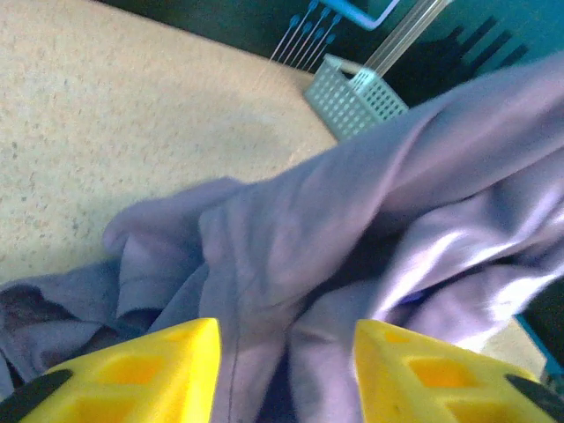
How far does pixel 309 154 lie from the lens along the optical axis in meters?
0.535

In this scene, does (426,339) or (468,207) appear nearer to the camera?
(426,339)

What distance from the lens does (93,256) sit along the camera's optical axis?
0.815 ft

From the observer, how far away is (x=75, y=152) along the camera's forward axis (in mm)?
292

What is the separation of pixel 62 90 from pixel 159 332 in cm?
33.6

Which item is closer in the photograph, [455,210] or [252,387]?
[455,210]

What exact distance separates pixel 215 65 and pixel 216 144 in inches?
7.57

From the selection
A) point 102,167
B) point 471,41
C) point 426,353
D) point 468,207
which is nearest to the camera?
point 426,353

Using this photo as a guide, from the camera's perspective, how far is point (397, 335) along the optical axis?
0.080 metres

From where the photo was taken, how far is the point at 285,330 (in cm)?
14.3

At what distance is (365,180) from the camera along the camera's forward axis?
11.9 centimetres

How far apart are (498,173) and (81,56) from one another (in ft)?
1.370

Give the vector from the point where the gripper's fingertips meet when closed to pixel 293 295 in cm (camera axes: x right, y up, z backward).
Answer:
(0.3, 0.1, -4.2)

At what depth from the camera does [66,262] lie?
0.772 ft

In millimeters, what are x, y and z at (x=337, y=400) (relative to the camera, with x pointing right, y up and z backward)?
(21, -72, -130)

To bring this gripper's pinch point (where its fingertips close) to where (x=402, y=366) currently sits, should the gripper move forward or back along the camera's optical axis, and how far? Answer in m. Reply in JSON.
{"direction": "back", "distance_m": 0.027}

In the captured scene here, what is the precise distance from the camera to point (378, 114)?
76.3 cm

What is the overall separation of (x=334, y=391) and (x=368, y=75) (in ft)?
2.418

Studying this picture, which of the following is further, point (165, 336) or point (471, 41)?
point (471, 41)

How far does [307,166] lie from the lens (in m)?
0.138

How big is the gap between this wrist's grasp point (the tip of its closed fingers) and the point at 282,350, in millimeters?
58

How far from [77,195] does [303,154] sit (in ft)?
1.076

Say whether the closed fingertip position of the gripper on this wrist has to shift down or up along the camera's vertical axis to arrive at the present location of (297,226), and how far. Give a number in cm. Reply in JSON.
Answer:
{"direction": "up", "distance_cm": 2.8}

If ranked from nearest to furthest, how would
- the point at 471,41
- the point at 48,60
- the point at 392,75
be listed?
1. the point at 48,60
2. the point at 471,41
3. the point at 392,75

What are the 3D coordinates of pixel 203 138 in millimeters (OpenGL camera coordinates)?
(-93, 85, -404)

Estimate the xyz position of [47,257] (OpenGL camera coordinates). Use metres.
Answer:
(-0.159, -0.032, -0.229)

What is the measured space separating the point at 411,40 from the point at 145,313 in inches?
31.89
